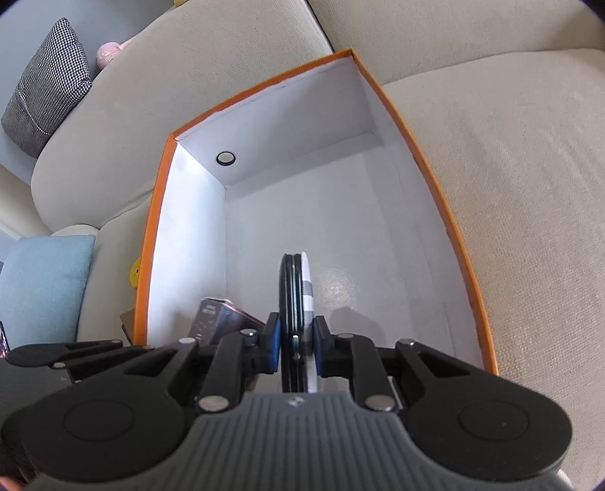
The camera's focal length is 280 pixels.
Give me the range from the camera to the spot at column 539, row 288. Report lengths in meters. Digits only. 0.167
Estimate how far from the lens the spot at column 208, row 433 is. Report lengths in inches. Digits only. 1.8
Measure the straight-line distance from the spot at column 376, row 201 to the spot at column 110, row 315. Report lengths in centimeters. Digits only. 46.4
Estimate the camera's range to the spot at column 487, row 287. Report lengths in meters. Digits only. 0.191
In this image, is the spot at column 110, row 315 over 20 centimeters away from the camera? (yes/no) Yes
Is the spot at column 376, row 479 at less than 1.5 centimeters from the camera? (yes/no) No
